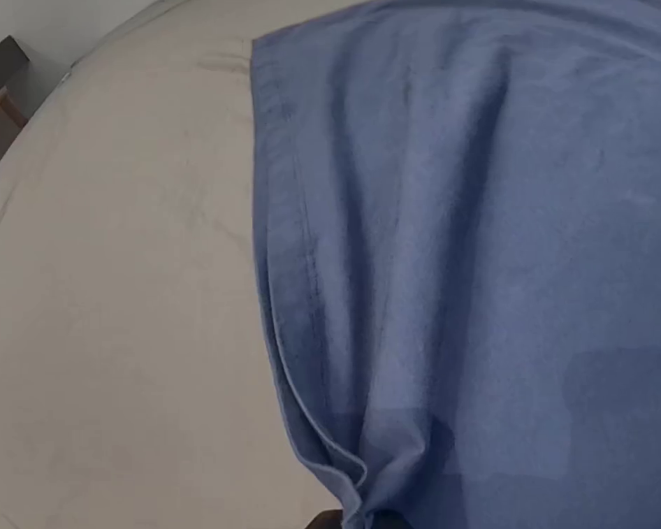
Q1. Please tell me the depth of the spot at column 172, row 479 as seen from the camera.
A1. Roughly 14.7 cm.

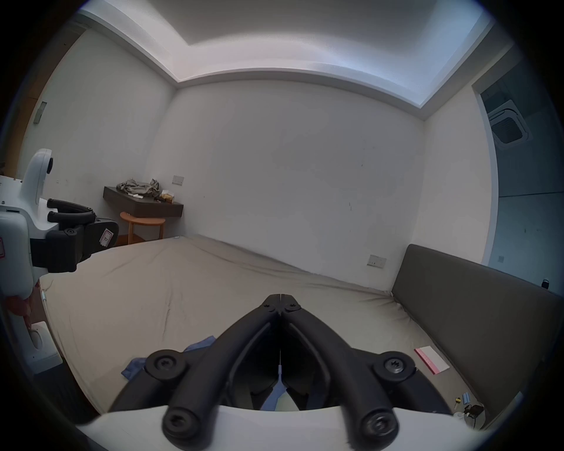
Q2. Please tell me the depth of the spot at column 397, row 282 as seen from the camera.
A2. Roughly 120.1 cm.

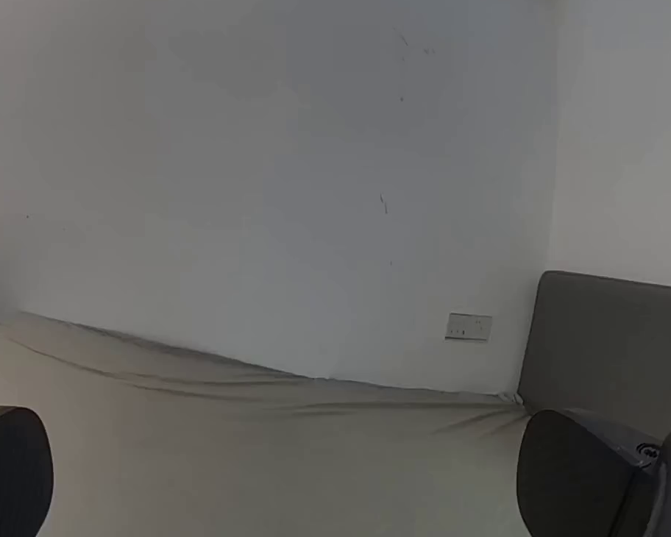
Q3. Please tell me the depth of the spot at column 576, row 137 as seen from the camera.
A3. Roughly 135.3 cm.

